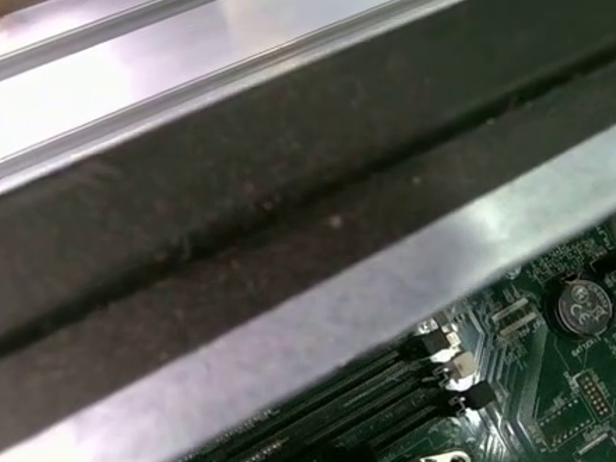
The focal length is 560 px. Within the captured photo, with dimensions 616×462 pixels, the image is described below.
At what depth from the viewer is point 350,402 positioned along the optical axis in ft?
0.574

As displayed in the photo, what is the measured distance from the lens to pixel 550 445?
180 millimetres

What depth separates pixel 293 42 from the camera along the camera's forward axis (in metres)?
0.234

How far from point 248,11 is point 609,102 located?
0.217m

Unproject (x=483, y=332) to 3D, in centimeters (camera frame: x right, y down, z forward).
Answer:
(6.1, 3.5, 18.8)

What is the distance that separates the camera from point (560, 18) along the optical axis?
0.040m

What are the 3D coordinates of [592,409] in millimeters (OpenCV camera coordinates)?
(98, 61, 185)

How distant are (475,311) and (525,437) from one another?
0.045m

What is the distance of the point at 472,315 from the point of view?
7.46 inches

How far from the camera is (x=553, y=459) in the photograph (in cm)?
17.9

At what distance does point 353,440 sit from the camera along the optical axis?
0.173 m

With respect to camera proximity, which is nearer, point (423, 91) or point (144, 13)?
point (423, 91)

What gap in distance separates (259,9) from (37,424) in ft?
0.757

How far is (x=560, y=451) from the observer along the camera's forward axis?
0.180 meters

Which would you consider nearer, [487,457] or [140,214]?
[140,214]

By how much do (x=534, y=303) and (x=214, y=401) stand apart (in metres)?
0.183

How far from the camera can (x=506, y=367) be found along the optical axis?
18.6 centimetres

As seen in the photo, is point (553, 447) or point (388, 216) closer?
point (388, 216)

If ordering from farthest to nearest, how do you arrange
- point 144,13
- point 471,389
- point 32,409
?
1. point 144,13
2. point 471,389
3. point 32,409

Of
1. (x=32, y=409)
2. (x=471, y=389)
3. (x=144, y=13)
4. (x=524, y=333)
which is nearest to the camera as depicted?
(x=32, y=409)

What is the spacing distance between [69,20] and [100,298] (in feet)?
0.744

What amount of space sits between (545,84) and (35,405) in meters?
0.039

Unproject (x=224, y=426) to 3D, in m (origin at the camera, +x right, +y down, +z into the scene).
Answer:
(-0.005, 0.011, 0.032)
